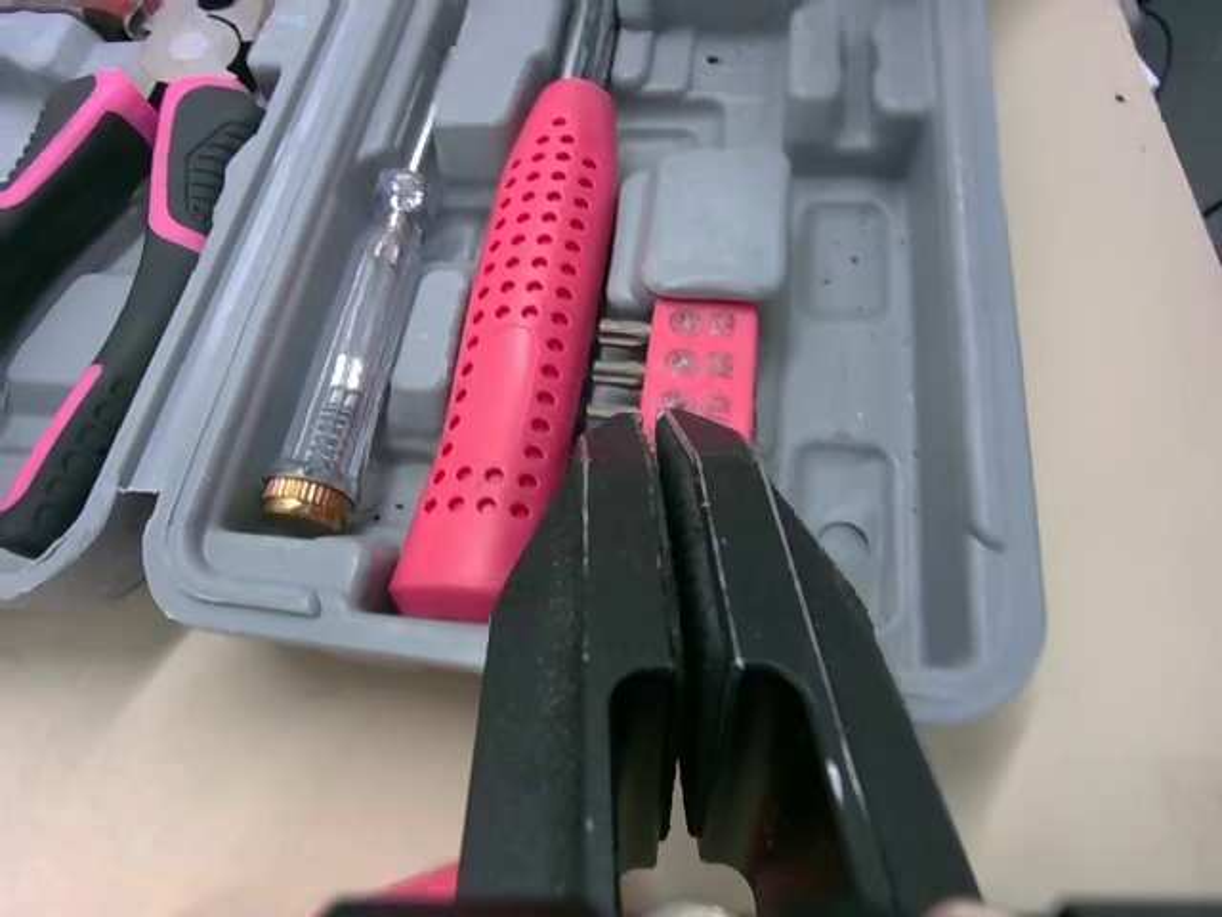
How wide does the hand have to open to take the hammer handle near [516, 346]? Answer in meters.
0.02 m

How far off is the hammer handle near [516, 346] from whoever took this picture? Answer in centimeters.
12 cm

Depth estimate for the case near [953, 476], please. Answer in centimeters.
10 cm

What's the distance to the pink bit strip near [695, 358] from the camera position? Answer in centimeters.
11 cm

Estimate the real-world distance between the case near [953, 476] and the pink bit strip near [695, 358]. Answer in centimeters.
4 cm

